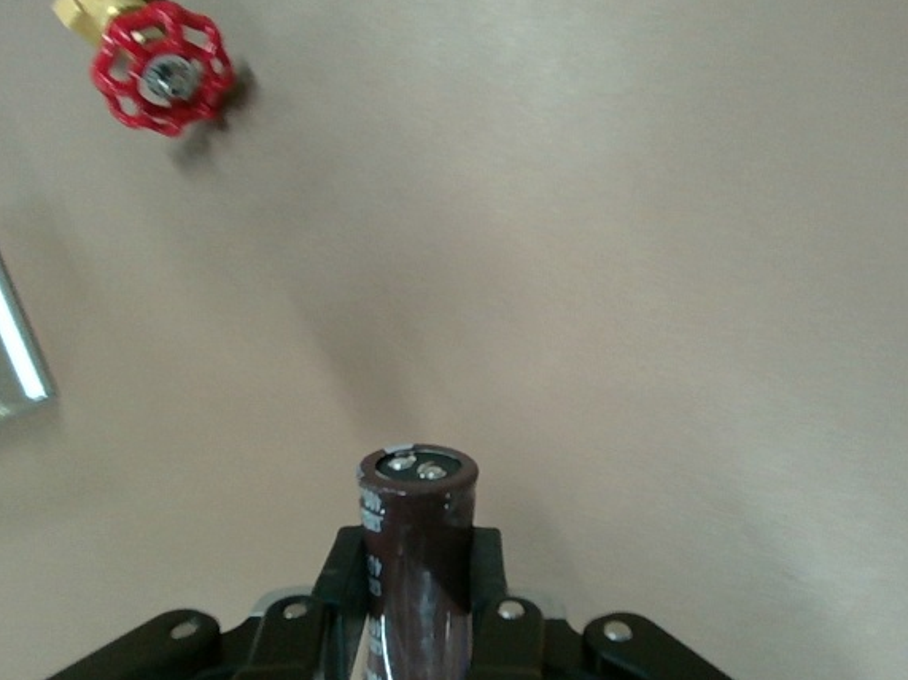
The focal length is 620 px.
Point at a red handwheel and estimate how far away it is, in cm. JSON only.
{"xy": [162, 75], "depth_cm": 22.8}
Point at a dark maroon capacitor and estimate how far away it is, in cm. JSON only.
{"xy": [417, 488], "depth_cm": 14.1}
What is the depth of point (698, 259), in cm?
23.2
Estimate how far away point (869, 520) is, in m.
0.233
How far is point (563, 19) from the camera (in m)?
0.230
